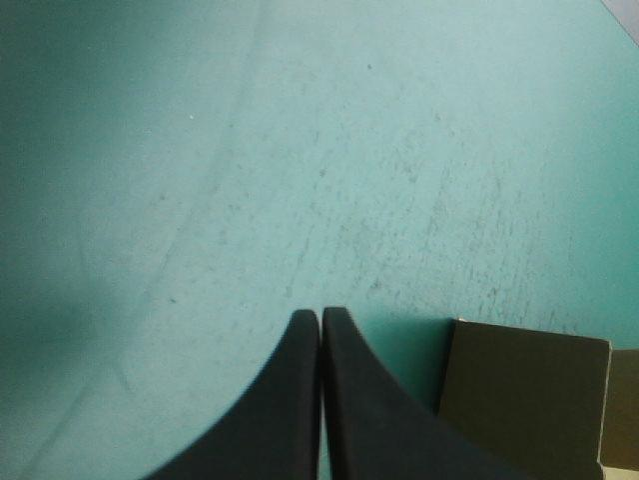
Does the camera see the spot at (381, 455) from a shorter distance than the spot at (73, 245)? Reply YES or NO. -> YES
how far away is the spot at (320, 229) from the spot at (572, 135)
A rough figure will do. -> distance from the spot at (572, 135) to the spot at (320, 229) is roughly 287 mm
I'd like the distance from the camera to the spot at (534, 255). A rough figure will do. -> The scene depth at the spot at (534, 255) is 400 mm.
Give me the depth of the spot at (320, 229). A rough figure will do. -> The spot at (320, 229) is at a depth of 293 mm.
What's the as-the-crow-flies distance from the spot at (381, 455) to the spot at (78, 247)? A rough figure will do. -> Measured in 3D, the distance from the spot at (381, 455) to the spot at (78, 247) is 197 mm.
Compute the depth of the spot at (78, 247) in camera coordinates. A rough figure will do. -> The spot at (78, 247) sits 222 mm from the camera.
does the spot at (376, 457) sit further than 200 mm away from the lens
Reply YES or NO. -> NO
